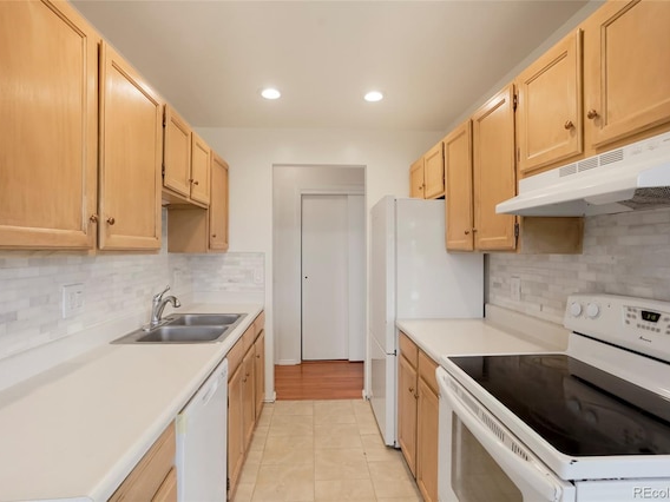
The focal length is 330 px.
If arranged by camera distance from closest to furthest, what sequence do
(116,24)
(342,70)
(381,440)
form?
(116,24)
(342,70)
(381,440)

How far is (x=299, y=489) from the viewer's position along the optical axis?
1.83 meters

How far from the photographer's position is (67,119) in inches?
37.9

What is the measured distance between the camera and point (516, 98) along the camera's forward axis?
1.50 meters

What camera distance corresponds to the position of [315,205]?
3.94 m

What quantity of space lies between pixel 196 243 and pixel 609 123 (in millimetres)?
2324

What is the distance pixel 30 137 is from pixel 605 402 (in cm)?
174

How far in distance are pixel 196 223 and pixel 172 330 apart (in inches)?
31.3

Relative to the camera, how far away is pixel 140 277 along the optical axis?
6.55ft

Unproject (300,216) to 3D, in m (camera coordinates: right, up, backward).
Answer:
(-0.41, 0.41, -3.86)

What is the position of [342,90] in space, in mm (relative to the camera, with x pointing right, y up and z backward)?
(49, 1071, -2181)

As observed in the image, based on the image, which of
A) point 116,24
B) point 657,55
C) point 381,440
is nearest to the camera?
point 657,55

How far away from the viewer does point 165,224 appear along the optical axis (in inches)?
94.6

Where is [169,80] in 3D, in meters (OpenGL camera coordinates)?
(-1.07, 1.10, -2.10)

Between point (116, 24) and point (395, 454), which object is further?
point (395, 454)

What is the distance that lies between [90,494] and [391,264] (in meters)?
1.79

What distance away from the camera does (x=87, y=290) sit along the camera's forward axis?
149 cm

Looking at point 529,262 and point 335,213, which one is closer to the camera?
point 529,262

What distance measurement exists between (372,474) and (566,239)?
1683 mm

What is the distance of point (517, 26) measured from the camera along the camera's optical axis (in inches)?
62.4

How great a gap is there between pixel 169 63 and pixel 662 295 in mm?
2547

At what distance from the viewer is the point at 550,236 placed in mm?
1450

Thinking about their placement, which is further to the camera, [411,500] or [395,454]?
[395,454]
